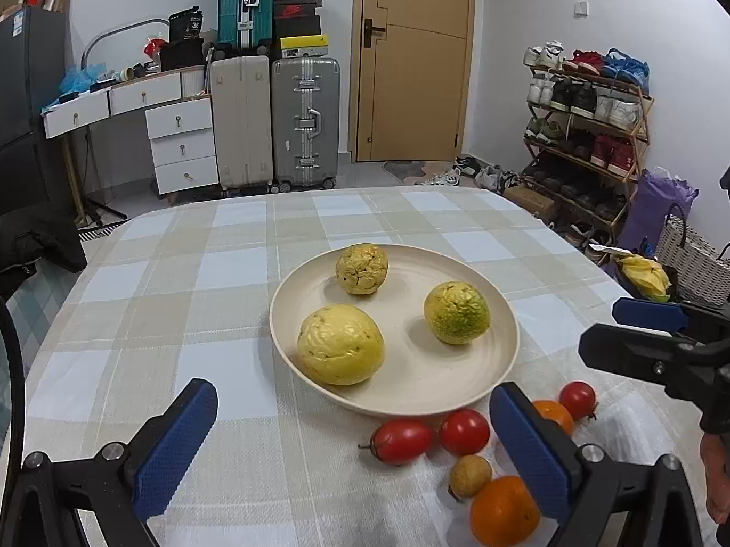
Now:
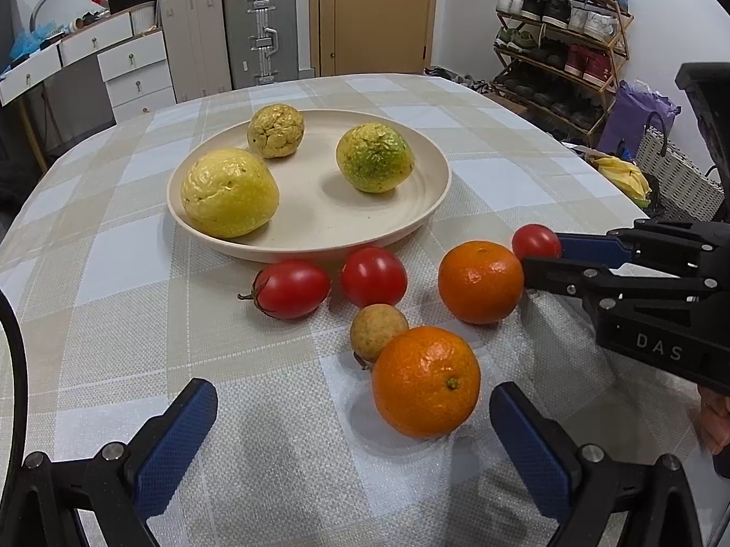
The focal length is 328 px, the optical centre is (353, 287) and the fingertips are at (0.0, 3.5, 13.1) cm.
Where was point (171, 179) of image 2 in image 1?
[271, 309]
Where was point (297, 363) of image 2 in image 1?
[405, 498]
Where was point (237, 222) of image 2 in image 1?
[353, 376]
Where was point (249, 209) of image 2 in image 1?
[366, 368]
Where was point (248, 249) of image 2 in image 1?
[367, 407]
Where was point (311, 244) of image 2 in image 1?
[410, 397]
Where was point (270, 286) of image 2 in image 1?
[388, 441]
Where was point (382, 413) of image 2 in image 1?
[477, 537]
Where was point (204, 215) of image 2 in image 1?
[328, 370]
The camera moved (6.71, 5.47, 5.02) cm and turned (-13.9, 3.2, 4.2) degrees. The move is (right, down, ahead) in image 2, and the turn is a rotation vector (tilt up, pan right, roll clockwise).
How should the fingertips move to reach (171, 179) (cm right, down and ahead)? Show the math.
Match in image 1: (271, 309)
Lens distortion: too large to triangulate
Estimated depth ≈ 25.0 cm
Right of the camera ≈ -16.3 cm
Down from the camera ≈ -9.7 cm
From the fingertips = (right, down, depth) - fingertips = (-16.3, -9.7, 25.0) - (0.0, 3.5, 13.1) = (-16.3, -13.2, 11.9) cm
Between the fingers? no
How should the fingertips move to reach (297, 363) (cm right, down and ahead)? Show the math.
Match in image 1: (405, 498)
Lens distortion: too large to triangulate
Estimated depth ≈ 18.2 cm
Right of the camera ≈ -3.2 cm
Down from the camera ≈ 4.4 cm
From the fingertips = (right, down, depth) - fingertips = (-3.2, 4.4, 18.2) - (0.0, 3.5, 13.1) = (-3.2, 0.9, 5.1) cm
Between the fingers? no
